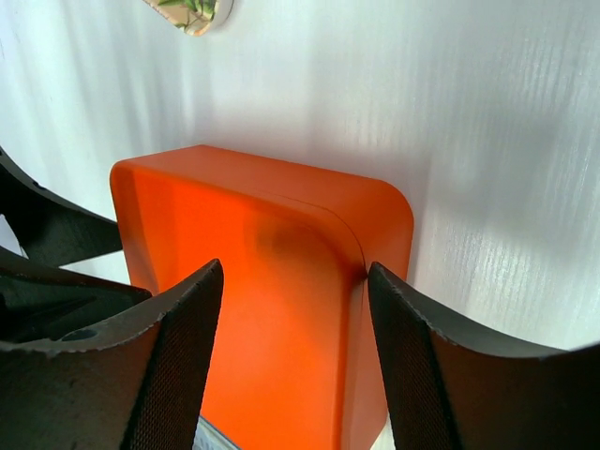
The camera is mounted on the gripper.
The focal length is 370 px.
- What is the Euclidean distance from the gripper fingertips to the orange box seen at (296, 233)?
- 0.014 m away.
